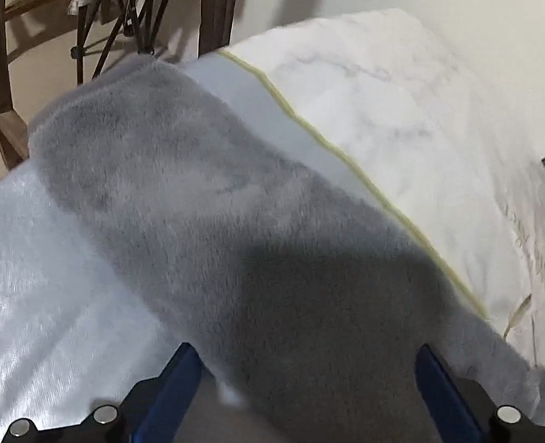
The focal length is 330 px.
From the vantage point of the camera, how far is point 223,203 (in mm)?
147

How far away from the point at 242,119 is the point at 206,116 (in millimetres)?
22

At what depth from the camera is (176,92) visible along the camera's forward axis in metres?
0.16

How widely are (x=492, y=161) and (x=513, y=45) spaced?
25.6cm

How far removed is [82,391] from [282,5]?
72.4 cm

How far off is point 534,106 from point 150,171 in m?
0.57

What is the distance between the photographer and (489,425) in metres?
0.06

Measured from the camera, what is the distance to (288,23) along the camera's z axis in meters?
0.61

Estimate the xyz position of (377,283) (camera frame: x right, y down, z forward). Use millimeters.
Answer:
(54, 31, 160)

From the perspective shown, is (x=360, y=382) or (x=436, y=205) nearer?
(x=360, y=382)

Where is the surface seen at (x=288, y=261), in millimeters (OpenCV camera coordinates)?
(7, 18, 148)

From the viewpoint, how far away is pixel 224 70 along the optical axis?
0.631ft

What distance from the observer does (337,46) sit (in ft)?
0.88

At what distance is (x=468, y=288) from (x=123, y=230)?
219 mm

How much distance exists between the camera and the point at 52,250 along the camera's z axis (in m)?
0.12

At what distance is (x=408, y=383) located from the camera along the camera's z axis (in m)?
0.14

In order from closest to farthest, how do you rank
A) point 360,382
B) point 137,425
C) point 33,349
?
point 137,425 → point 33,349 → point 360,382

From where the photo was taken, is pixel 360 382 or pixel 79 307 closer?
pixel 79 307

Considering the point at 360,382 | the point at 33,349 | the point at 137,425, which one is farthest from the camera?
the point at 360,382

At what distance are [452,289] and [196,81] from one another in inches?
7.86

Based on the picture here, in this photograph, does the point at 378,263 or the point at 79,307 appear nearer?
the point at 79,307

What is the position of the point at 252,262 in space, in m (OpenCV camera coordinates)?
(-0.009, 0.018, 0.141)

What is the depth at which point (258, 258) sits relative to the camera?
14.2cm
